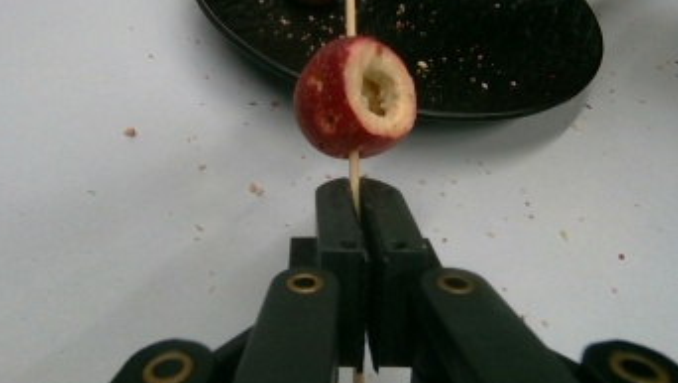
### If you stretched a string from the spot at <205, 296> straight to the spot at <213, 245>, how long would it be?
1.8 centimetres

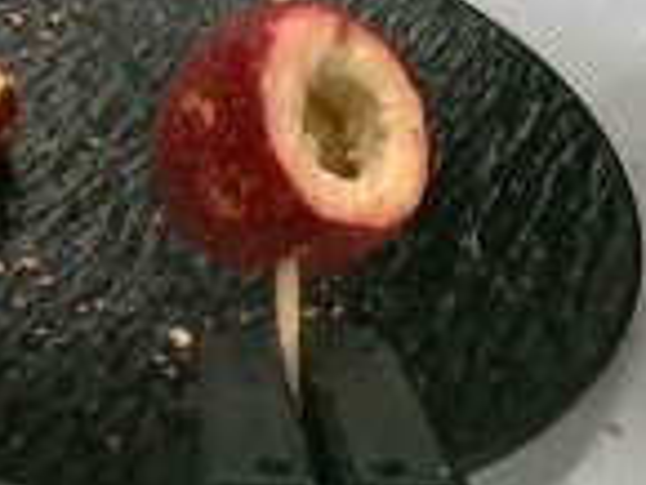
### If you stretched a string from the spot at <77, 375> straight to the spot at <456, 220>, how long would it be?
9.6 centimetres

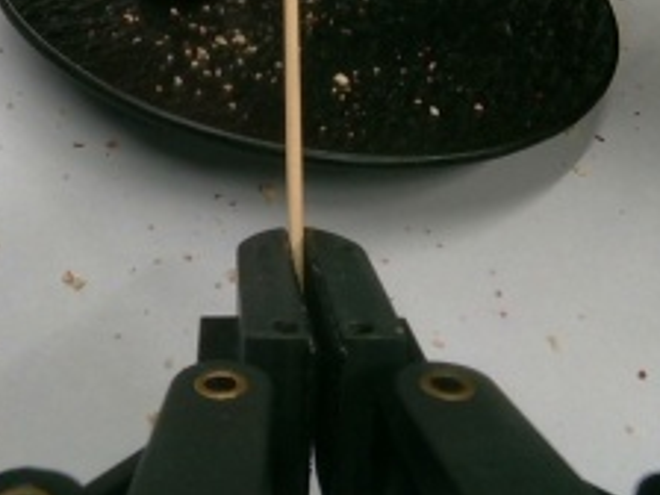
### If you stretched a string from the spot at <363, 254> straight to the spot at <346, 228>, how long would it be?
7.5 centimetres

